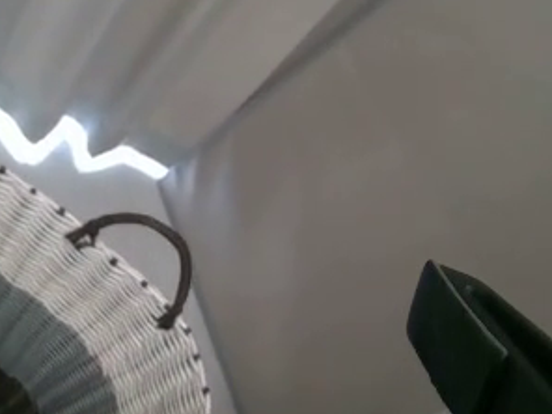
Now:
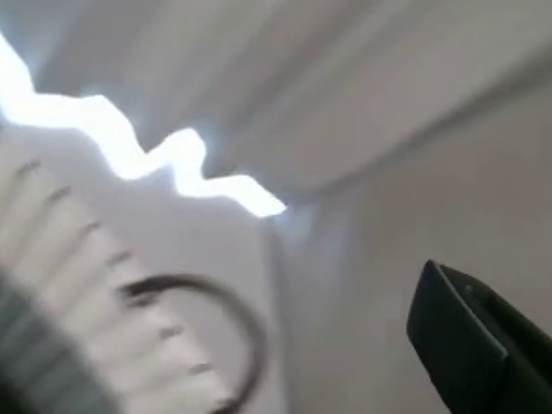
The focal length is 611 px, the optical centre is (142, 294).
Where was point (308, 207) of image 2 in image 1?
[190, 162]
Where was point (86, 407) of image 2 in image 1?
[52, 350]
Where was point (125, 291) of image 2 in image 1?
[70, 237]
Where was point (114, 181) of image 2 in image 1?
[21, 166]
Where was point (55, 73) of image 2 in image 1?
out of view
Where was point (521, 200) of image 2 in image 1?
[357, 120]
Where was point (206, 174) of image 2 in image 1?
[92, 152]
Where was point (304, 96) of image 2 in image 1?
[166, 65]
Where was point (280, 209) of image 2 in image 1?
[165, 170]
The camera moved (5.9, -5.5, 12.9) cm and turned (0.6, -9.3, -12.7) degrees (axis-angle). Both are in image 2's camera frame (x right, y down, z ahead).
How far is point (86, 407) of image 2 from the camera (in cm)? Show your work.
Same point in image 1: (52, 350)
Lens distortion: small
With the camera's turn undone = (52, 350) rotated by (-0.6, 9.3, 12.7) degrees = (140, 346)
Shift in y = 346 - 407 = -61 px
Pixels from centre = 346 - 294 = 52 px
Depth = (focal length * move down - pixels from centre * move ahead) / shift = (611 * (-5.5) - 52 * 12.9) / (-61) = (-3360.5 - 670.8) / (-61) = -4031.3 / (-61) = 66.1 cm
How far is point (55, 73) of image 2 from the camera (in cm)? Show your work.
Same point in image 1: out of view, so can't triangulate
Depth ≈ 110.4 cm
